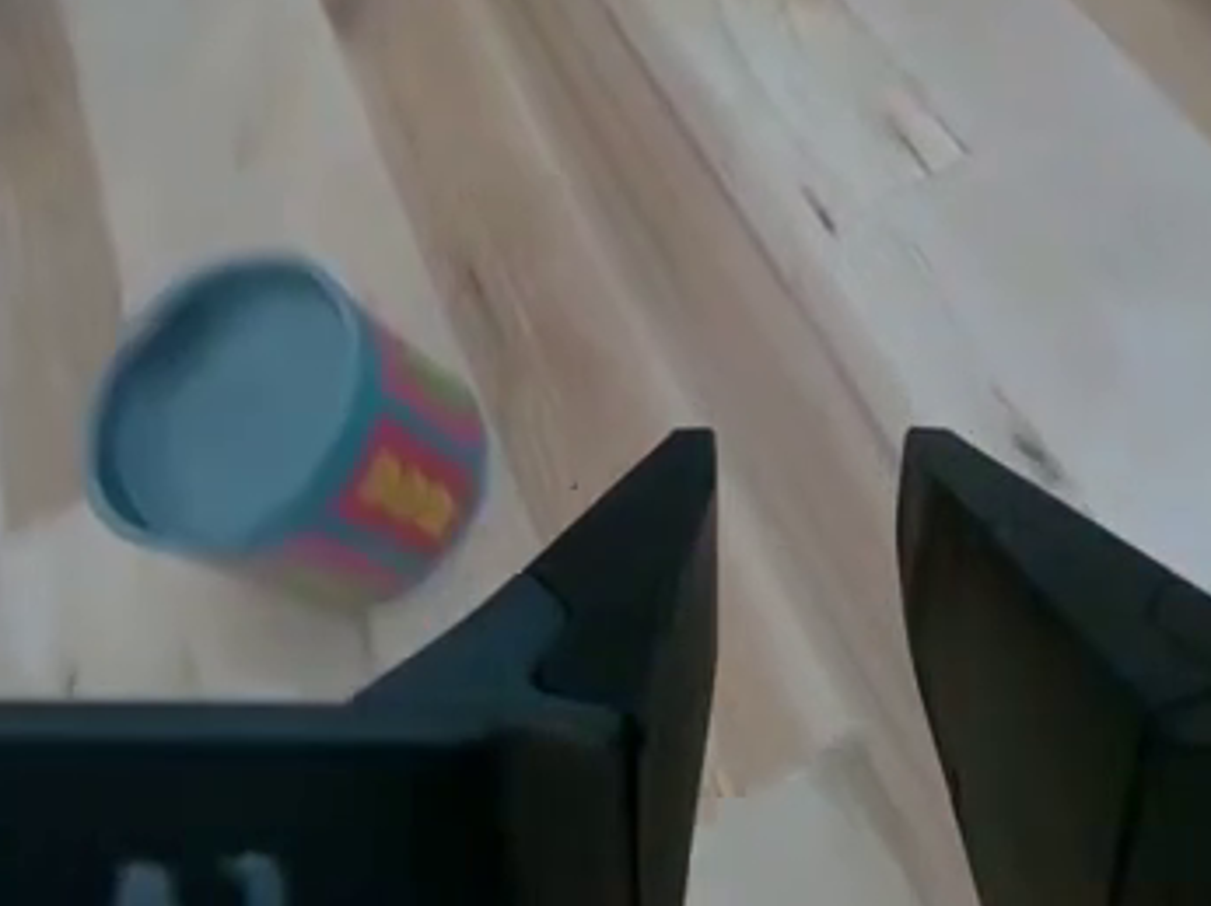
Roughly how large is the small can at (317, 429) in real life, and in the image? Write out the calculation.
True span ~ 8.1 cm
Opposite edges: (110, 371), (480, 475)
Span in the image = sqrt((480 - 110)**2 + (475 - 371)**2) = 384 px
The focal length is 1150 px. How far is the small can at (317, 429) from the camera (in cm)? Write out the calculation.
Depth = focal length * true span / span in the image = 1150 * 8.1 / 384 = 24.3 cm
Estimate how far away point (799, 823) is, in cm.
21.5
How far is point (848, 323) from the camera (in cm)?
26.0
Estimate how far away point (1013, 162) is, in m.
0.267
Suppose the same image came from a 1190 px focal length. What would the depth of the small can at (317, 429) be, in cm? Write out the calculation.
Depth = focal length * true span / span in the image = 1190 * 8.1 / 384 = 25.1 cm
